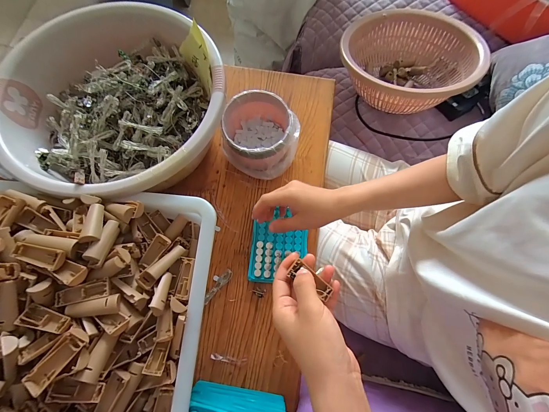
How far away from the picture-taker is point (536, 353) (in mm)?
198

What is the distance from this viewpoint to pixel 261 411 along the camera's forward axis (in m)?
0.326

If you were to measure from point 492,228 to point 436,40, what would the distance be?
0.532 m

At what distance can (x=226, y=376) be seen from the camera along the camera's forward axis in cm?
39.6

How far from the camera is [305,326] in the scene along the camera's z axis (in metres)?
0.217

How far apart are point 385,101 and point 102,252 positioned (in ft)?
1.807

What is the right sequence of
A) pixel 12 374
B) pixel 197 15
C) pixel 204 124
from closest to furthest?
pixel 12 374 → pixel 204 124 → pixel 197 15

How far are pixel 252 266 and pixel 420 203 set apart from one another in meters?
0.272

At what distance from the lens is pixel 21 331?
0.849 ft

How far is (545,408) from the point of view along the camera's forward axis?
175 mm

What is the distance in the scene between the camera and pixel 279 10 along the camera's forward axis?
2.622ft

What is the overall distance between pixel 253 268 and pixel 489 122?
36.3 centimetres

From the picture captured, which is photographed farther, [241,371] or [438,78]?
[438,78]

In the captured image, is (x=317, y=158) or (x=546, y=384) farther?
(x=317, y=158)

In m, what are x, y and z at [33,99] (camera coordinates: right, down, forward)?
(-0.387, -0.170, 0.416)

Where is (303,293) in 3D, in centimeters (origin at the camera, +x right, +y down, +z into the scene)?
(2.6, 7.9, 23.3)

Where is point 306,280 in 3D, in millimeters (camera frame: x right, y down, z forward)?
(30, 70, 242)

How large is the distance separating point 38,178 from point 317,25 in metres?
0.724

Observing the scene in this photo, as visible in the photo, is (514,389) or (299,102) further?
(299,102)

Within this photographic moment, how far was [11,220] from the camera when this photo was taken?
11.65 inches

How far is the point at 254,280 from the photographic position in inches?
16.59

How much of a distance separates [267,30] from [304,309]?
93.6cm

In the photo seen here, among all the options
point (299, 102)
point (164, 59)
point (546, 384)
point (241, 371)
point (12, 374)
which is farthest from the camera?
point (299, 102)
